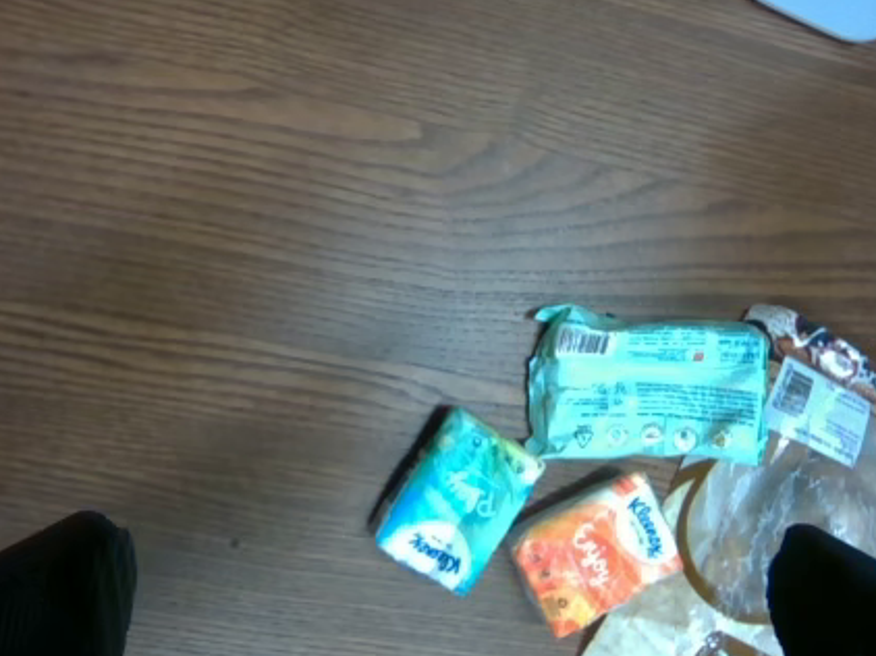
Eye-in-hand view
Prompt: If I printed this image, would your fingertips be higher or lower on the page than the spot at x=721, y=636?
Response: Higher.

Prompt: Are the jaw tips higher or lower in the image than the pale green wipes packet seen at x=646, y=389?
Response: Lower.

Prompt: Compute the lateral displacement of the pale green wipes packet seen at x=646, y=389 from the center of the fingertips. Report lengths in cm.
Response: Right: 9.9 cm.

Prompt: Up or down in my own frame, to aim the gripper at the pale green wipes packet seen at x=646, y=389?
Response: Down.

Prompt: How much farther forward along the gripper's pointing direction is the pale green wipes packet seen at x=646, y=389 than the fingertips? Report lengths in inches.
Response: 8.3 in.

